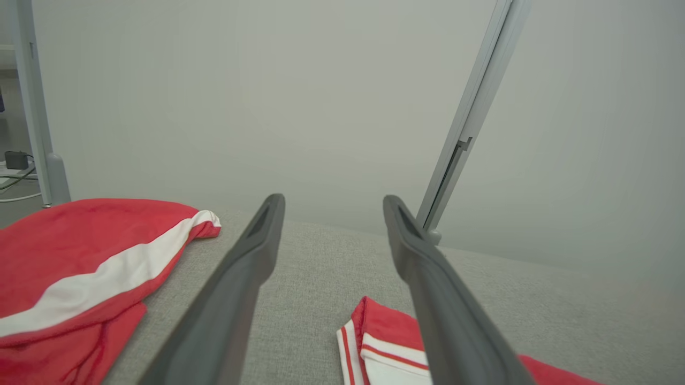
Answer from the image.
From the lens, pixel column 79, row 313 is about 6.5 inches away.
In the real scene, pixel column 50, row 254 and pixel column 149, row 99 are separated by 20.1 inches, point to point.
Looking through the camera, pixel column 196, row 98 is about 23.3 inches away.
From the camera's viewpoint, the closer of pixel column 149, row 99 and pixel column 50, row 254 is pixel column 50, row 254.
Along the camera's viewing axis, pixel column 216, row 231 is 12.4 inches out.
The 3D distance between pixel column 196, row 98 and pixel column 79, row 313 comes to 21.1 inches.
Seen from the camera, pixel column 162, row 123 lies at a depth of 24.2 inches.
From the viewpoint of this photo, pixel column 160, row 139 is 24.8 inches away.
